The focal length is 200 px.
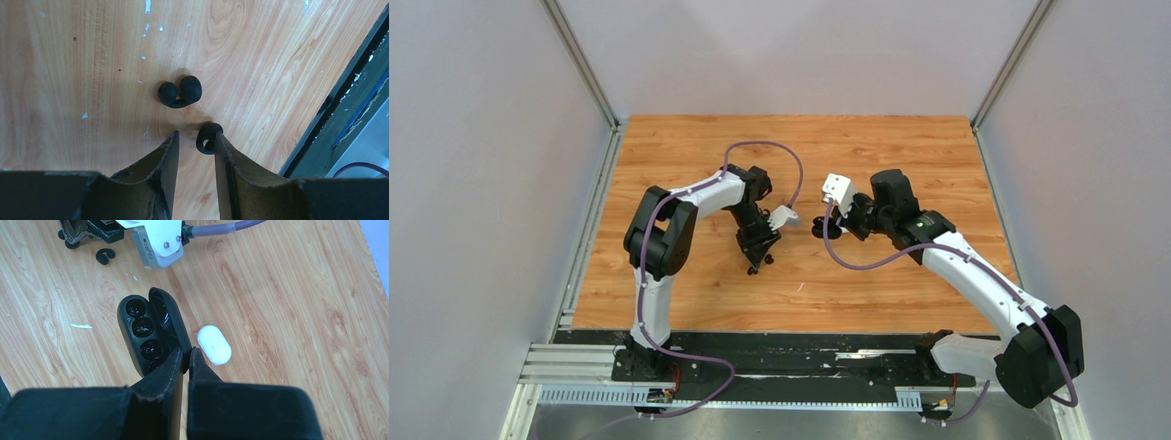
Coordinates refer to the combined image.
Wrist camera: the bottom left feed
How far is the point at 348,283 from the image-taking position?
1.351ft

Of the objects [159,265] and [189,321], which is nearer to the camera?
[159,265]

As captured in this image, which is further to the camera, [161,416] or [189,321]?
[189,321]

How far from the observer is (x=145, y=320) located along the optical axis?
0.14 meters

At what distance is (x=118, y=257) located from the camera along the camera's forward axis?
0.30 m

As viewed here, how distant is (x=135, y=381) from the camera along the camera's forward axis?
11.67 inches

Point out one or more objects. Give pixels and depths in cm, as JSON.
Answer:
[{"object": "open black charging case", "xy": [139, 335], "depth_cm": 13.8}, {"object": "closed white pill-shaped case", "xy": [214, 345], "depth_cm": 30.7}]

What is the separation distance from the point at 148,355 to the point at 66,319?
8.07 inches

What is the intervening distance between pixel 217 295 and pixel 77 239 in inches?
8.50

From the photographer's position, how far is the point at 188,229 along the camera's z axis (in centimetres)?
19.7

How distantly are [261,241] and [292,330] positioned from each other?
0.580 ft

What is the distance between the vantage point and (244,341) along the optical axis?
34.5cm

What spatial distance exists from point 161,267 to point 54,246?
0.20m

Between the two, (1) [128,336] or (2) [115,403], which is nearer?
(2) [115,403]

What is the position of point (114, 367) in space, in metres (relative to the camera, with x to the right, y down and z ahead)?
(-0.115, 0.058, 0.290)

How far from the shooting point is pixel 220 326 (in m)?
0.34

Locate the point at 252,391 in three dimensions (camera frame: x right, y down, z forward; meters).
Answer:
(0.010, 0.011, 0.033)

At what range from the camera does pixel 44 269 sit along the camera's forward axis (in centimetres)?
27.4
